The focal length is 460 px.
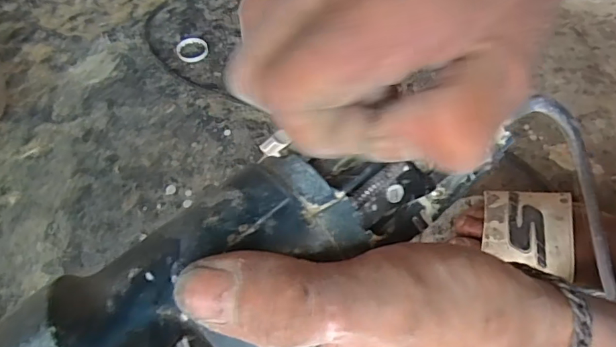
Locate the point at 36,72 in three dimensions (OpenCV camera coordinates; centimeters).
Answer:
(-36.9, -13.8, 62.3)

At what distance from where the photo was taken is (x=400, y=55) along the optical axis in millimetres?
111

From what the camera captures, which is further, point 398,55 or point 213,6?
point 213,6

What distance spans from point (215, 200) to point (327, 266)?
0.043 metres

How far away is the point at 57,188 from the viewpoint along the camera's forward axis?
0.515m

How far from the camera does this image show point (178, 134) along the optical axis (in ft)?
1.832

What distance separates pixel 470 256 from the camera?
139mm

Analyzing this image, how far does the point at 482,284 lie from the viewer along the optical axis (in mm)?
134

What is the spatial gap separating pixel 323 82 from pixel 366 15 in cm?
1.9

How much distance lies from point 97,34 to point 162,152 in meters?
0.247

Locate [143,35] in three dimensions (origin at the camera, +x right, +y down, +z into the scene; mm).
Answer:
(-232, -194, 645)

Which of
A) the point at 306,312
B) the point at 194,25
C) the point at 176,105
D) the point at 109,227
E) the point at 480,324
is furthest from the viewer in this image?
the point at 194,25

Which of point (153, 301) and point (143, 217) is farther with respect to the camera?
point (143, 217)

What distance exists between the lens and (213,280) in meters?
0.117

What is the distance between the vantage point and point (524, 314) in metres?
0.140

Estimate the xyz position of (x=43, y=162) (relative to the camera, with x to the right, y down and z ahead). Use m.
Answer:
(-0.308, -0.013, 0.533)

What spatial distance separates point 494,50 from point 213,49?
1.843 feet

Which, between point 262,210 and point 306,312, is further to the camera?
point 262,210

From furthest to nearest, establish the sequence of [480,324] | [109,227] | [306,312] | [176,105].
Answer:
[176,105]
[109,227]
[480,324]
[306,312]

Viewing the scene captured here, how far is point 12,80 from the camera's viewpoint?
613 mm

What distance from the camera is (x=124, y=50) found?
2.100ft

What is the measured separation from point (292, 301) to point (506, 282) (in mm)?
71

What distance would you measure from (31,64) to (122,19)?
14.1 cm
